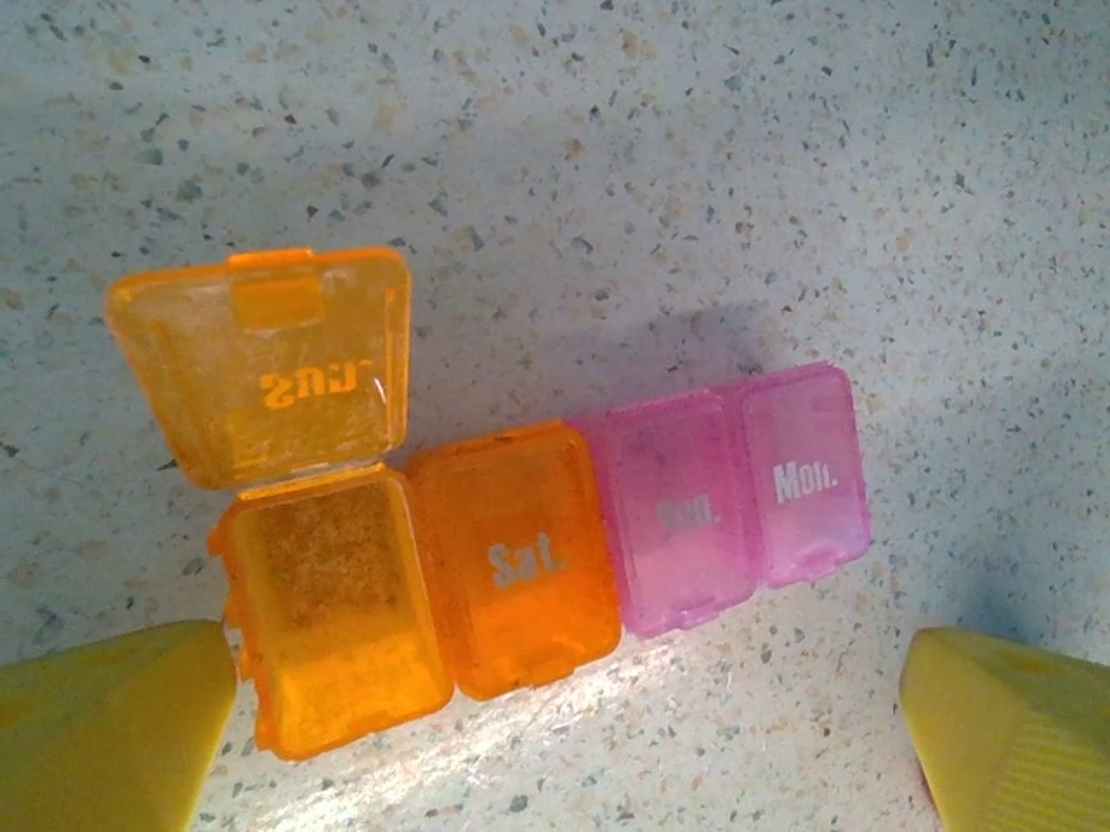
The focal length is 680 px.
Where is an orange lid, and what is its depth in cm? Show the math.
Pixel: (267, 356)
Edges: (147, 389), (409, 337)
Size in the image = sqrt((409 - 147)^2 + (389 - 337)^2) = 267 px
Physical size ≈ 2.9 cm
Distance from the camera = focal length * physical size / size in the image = 680 * 2.9 / 267 = 7.4 cm
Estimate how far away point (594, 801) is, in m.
0.137
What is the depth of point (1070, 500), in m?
0.191
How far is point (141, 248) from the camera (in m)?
0.106
